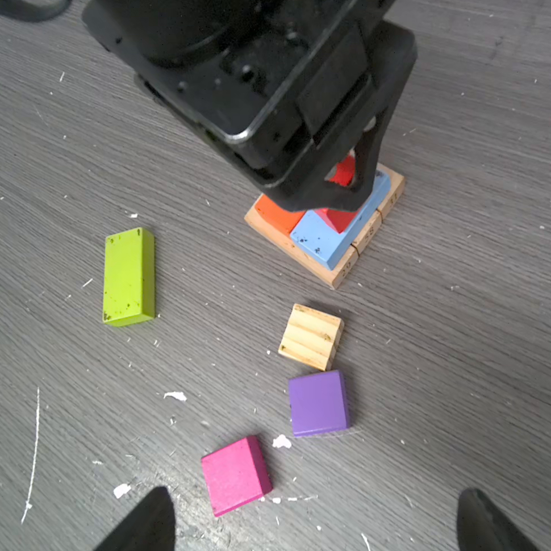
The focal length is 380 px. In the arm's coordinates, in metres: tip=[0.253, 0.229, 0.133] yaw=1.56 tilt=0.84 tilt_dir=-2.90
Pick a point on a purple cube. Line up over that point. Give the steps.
Purple cube: pixel (318, 404)
Where the gripper would land: (375, 465)
Error right in the picture ≈ -0.027 m
Error up in the picture ≈ 0.029 m
Picture right, in the arm's axes = (cos(yaw), sin(yaw)) = (cos(1.56), sin(1.56)) = (0.011, 1.000)
Picture up, in the arm's axes = (-sin(yaw), cos(yaw)) = (-1.000, 0.011)
Move = error right × picture right + error up × picture up = -0.027 × (0.011, 1.000) + 0.029 × (-1.000, 0.011) = (-0.029, -0.027) m
Goal = tip + move = (0.253, 0.229) + (-0.029, -0.027) = (0.224, 0.202) m
Distance to move = √((-0.029)² + (-0.027)²) = 0.040 m
Lined up before moving (within 0.02 m)? 0.040 ≥ 0.02, so no
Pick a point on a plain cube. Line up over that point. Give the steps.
Plain cube: pixel (235, 473)
Where the gripper would land: (375, 465)
Error right in the picture ≈ -0.074 m
Error up in the picture ≈ -0.004 m
Picture right, in the arm's axes = (cos(yaw), sin(yaw)) = (cos(1.56), sin(1.56)) = (0.011, 1.000)
Picture up, in the arm's axes = (-sin(yaw), cos(yaw)) = (-1.000, 0.011)
Move = error right × picture right + error up × picture up = -0.074 × (0.011, 1.000) + (-0.004) × (-1.000, 0.011) = (0.003, -0.074) m
Goal = tip + move = (0.253, 0.229) + (0.003, -0.074) = (0.256, 0.155) m
Distance to move = √(0.003² + (-0.074)²) = 0.074 m
Lined up before moving (within 0.02 m)? 0.074 ≥ 0.02, so no
